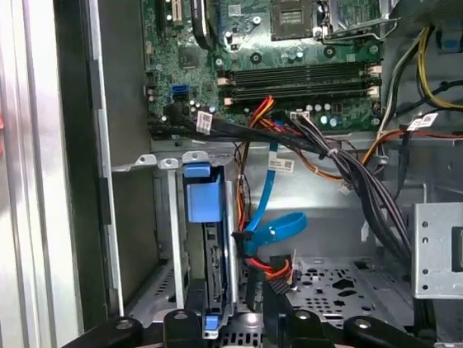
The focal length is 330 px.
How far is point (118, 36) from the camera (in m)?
0.284
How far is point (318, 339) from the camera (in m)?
0.096
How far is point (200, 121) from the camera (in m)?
0.282
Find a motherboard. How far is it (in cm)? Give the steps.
Location: (232, 39)
Edge pixels: (144, 51), (380, 46)
Span in the image = √((380 − 144)² + (51 − 46)²) = 236 px
Real span ≈ 24.3 cm
Distance from the camera = focal length × real span / span in the image = 330 × 24.3 / 236 = 34.0 cm
